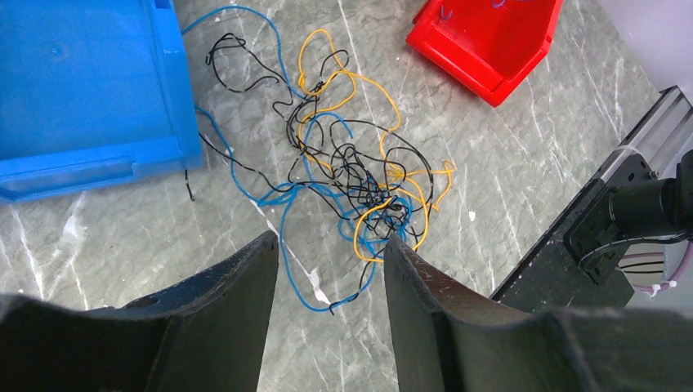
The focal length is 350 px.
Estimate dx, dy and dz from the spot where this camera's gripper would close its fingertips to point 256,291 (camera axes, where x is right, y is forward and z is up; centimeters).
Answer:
(-2.2, -3.8, -1.2)

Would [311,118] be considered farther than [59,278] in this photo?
Yes

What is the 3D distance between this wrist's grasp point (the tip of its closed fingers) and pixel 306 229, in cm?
15.4

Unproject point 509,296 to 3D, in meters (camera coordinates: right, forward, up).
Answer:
(0.168, 0.359, -0.100)

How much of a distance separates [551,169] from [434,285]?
0.401 meters

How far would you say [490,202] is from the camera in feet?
1.233

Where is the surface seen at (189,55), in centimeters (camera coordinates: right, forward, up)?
(-13.2, 29.5, 12.1)

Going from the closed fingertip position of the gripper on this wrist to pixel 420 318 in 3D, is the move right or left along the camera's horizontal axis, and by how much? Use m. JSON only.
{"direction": "right", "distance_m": 0.023}

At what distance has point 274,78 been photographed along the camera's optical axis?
31.7 centimetres

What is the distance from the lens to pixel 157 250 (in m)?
0.258

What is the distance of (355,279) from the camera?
306 mm

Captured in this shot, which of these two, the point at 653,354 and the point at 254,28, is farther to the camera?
the point at 254,28

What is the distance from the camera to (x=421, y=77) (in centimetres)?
37.7

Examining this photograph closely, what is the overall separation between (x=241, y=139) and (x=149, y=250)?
0.366 ft

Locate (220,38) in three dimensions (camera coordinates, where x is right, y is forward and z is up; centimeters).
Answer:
(-11.0, 30.8, 14.0)

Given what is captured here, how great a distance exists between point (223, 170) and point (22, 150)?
5.15 inches

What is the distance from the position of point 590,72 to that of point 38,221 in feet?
2.075

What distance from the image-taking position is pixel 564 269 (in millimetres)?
391

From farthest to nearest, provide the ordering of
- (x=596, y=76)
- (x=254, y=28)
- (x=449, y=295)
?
(x=596, y=76) → (x=254, y=28) → (x=449, y=295)

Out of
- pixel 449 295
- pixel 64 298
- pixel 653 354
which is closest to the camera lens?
pixel 653 354

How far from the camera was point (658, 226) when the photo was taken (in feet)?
1.228

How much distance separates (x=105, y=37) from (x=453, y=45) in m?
0.302

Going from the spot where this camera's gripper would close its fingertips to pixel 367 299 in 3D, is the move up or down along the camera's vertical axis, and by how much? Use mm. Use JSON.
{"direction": "down", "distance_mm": 70}

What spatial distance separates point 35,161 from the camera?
0.632 ft

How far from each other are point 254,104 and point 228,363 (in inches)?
10.09

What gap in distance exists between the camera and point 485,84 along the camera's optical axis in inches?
14.13
